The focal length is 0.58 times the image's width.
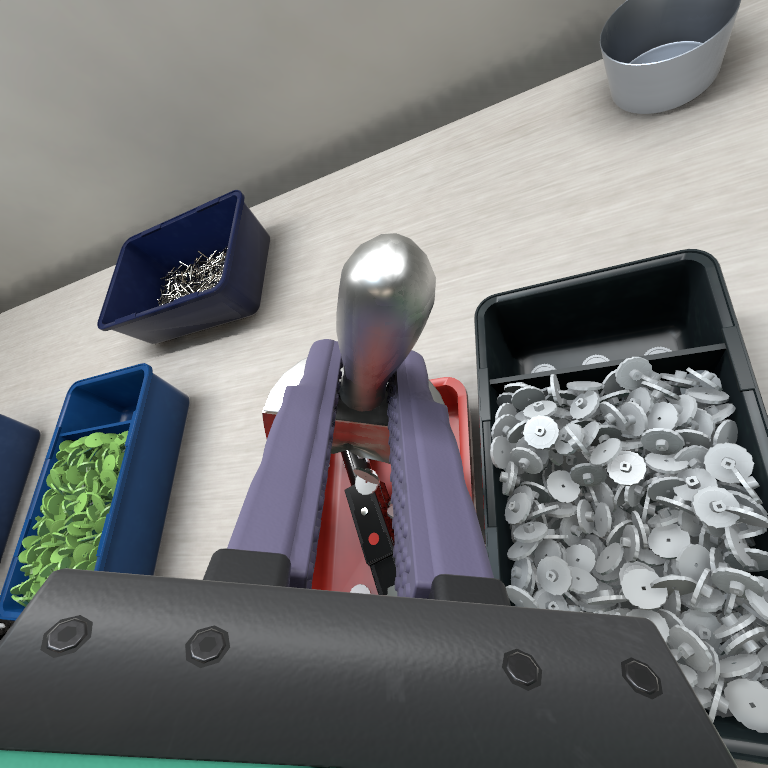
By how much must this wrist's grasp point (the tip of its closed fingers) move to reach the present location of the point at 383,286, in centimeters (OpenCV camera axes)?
(0.6, -1.3, -7.7)

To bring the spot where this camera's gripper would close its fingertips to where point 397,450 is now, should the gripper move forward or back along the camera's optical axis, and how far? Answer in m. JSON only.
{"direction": "back", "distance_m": 0.050}

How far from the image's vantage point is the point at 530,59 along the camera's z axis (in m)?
0.461

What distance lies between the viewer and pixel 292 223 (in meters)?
0.544

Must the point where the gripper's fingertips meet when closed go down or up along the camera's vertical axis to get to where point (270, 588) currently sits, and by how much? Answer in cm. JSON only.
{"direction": "down", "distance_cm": 3.3}

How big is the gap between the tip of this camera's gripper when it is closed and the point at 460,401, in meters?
0.157

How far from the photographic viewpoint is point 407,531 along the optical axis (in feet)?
0.297

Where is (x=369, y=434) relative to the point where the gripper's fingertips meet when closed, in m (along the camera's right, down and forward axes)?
(-0.002, 0.036, 0.101)

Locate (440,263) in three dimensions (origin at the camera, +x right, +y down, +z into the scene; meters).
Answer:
(0.052, -0.110, 0.418)

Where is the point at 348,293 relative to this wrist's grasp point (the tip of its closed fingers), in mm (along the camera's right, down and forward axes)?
(-1, -12, -72)

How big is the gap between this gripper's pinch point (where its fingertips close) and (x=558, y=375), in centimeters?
14.7

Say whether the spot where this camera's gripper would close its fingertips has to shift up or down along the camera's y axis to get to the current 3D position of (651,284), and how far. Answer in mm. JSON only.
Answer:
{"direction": "up", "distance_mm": 53}

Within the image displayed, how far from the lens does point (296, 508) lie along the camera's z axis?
8.6 cm

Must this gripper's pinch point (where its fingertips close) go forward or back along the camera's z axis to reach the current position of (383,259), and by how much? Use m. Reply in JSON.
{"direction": "back", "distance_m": 0.076}

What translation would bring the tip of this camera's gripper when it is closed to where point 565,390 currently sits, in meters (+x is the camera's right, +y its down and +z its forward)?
(0.110, 0.011, 0.094)

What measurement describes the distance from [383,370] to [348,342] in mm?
16

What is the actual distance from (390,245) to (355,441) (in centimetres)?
21.1

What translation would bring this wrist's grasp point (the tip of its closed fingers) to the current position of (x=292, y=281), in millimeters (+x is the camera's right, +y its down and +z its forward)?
(-94, -106, 336)

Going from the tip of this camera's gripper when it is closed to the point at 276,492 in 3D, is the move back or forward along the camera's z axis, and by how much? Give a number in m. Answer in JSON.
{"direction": "back", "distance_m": 0.079}
